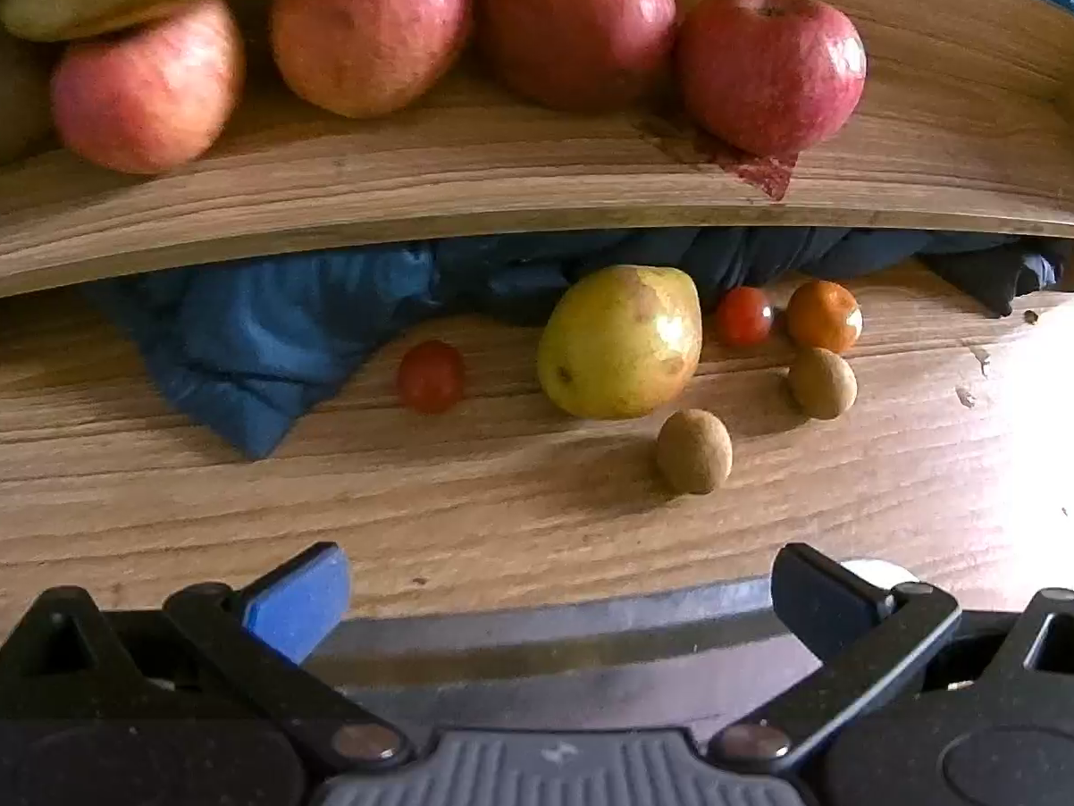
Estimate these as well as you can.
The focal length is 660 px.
(1) Estimate the distance from the camera to the worktop at pixel (107, 483). Give it in mm. Answer in JSON.
Solution: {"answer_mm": 199}
(2) The loose pear at pixel (620, 340) is how far from the camera (mm)? Answer in JSON.
Solution: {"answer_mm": 204}
(3) Find the true width of the loose pear at pixel (620, 340). Give it in mm. Answer in JSON.
Solution: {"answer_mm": 55}
(4) Can you estimate how wide the kiwis at pixel (692, 449) actually is (mm)? Answer in JSON.
Solution: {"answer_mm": 28}
